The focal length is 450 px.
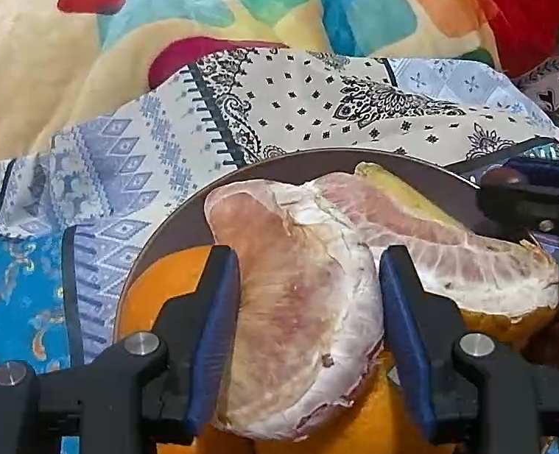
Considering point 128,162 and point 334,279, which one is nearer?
point 334,279

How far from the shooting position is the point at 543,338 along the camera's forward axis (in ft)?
0.552

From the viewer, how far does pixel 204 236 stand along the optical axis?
0.217 meters

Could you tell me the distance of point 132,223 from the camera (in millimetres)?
237

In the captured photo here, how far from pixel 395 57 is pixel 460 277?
365mm

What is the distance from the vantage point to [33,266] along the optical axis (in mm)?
217

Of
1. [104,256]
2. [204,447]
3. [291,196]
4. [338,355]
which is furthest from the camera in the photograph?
[104,256]

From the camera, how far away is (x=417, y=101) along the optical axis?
0.322 m

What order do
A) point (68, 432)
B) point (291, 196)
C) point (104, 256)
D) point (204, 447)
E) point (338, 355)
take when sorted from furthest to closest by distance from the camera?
1. point (104, 256)
2. point (291, 196)
3. point (204, 447)
4. point (338, 355)
5. point (68, 432)

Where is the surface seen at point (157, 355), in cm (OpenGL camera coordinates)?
(-2.3, -2.4, -8.0)

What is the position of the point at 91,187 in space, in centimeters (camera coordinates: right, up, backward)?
(-15.3, 2.7, -34.5)

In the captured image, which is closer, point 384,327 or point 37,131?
point 384,327

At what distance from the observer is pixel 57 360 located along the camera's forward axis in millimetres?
191

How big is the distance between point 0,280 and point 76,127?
16.5 cm

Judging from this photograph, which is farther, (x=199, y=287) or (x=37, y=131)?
(x=37, y=131)

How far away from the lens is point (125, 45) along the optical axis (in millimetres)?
357

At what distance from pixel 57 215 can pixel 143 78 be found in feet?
0.448

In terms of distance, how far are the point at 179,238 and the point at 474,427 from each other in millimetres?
169

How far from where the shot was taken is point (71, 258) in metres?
0.222

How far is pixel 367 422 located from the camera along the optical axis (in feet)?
0.357

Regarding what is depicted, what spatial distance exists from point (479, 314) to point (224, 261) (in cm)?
8.1

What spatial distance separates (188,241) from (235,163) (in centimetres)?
11.9

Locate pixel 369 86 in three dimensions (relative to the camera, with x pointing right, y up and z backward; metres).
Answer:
(0.069, 0.108, -0.333)
